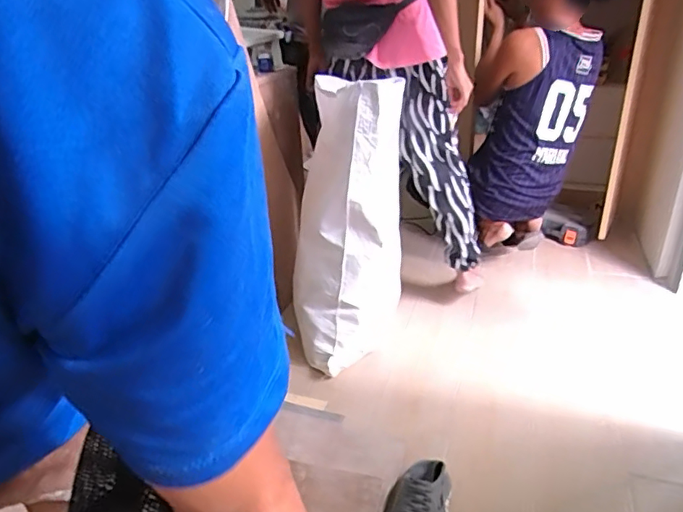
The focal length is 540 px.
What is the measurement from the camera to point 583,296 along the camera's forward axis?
2.169m

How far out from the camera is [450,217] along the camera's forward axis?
6.053 feet

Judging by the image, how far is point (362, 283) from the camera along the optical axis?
1548 mm

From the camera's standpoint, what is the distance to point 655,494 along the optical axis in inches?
48.97

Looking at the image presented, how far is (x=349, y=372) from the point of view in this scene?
1.607 m

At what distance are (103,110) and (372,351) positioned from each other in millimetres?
1573

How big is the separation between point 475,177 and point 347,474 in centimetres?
136.9

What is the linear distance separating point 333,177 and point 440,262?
954 mm

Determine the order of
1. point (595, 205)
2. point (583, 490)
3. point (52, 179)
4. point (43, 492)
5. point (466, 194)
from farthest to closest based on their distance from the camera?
point (595, 205), point (466, 194), point (583, 490), point (43, 492), point (52, 179)

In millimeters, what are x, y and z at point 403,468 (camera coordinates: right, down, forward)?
(148, 508, 1293)

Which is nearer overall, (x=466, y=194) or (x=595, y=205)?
(x=466, y=194)

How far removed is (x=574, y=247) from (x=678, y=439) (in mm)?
1172

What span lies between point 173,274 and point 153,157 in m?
0.034

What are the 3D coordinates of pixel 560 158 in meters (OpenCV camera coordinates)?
(0.843, -0.375, 2.083)

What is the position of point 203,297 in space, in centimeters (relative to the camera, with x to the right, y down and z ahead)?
(-4.2, 1.3, 16.5)

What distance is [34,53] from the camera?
0.121 m

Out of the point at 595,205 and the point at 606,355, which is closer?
the point at 606,355

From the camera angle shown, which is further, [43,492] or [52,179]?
[43,492]

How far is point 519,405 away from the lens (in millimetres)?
1495

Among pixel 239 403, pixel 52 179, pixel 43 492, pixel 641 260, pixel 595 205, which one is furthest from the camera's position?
pixel 595 205

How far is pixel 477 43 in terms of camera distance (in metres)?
2.171

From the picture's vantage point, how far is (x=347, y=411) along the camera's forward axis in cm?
147.7

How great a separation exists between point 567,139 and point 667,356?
888 millimetres
